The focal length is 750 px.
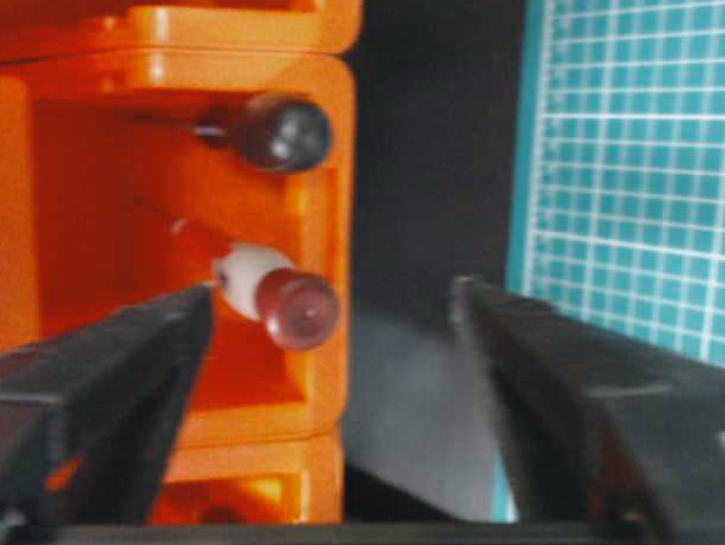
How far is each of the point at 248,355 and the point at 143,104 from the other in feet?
0.343

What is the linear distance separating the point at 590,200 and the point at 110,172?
20.6 cm

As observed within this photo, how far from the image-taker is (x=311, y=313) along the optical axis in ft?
0.587

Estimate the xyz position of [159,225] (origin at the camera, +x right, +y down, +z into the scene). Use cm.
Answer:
(-8.6, -2.0, 31.6)

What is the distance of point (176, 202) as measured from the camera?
309 millimetres

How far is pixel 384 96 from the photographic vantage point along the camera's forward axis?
1.295ft

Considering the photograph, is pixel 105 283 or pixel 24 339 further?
pixel 105 283

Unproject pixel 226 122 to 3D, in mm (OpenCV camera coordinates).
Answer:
(-36, -40, 200)

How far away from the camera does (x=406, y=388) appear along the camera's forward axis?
403 mm

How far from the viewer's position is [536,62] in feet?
1.075

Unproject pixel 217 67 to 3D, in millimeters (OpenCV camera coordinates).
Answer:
(-37, -52, 189)

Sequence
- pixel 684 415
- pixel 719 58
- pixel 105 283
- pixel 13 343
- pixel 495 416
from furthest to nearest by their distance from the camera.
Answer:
pixel 105 283 → pixel 719 58 → pixel 13 343 → pixel 495 416 → pixel 684 415

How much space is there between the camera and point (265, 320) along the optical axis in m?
0.181

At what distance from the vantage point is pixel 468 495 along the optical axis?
37.9 centimetres

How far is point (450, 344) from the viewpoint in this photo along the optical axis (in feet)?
1.241

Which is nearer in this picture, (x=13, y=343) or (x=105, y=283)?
(x=13, y=343)

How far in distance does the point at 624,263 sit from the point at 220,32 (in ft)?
0.634

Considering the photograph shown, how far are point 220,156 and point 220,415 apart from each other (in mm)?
120

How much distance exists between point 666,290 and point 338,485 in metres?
0.156

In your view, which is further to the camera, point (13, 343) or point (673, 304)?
point (673, 304)

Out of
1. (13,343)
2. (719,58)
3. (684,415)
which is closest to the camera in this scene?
(684,415)

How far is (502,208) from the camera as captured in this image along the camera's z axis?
0.348 meters
